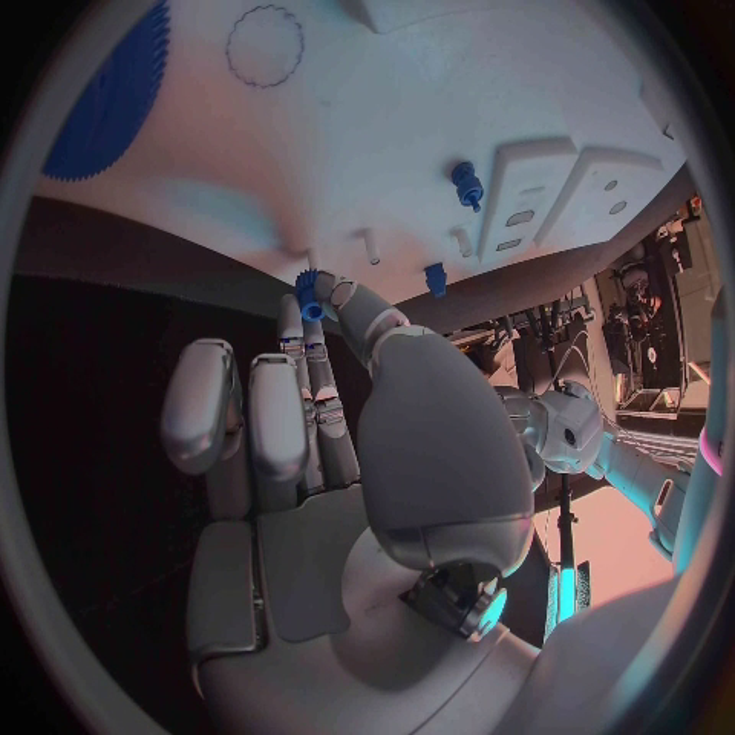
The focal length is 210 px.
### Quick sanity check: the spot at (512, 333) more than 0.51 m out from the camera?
Yes.

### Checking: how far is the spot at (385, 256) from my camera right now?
Around 16.0 cm.

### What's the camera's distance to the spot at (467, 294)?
Around 29.3 cm.

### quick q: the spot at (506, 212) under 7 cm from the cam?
No.

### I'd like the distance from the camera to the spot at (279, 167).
Around 7.0 cm.

